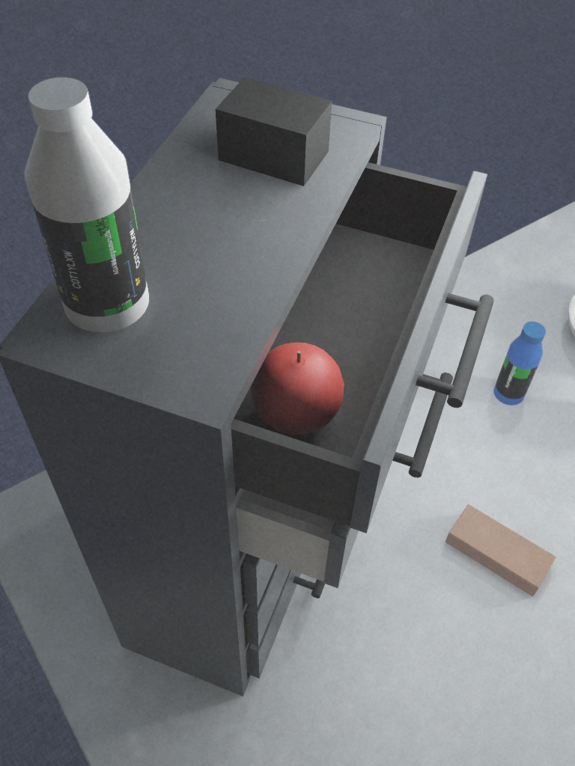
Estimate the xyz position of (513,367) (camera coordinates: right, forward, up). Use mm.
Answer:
(314, 1086, 21)

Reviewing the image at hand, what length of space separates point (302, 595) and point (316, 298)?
1.449 ft

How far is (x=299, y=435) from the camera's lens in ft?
1.916

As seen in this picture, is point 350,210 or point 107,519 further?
point 350,210

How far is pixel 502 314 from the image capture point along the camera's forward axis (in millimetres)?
1257

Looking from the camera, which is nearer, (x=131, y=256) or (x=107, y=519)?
(x=131, y=256)

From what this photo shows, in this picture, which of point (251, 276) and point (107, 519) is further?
point (107, 519)

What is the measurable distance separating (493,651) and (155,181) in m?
0.666

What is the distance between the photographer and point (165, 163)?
61.9 cm

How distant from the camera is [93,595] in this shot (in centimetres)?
95.6

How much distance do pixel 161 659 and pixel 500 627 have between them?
0.404 metres

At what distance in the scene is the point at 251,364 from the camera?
495 millimetres

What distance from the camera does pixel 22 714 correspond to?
5.646ft

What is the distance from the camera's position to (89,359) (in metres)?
0.495

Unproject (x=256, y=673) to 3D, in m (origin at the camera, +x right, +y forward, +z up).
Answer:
(-0.035, 0.872, -0.324)

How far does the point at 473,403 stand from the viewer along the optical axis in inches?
45.12

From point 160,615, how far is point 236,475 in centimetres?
29.4

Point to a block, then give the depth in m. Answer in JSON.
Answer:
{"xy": [273, 130], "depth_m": 0.578}
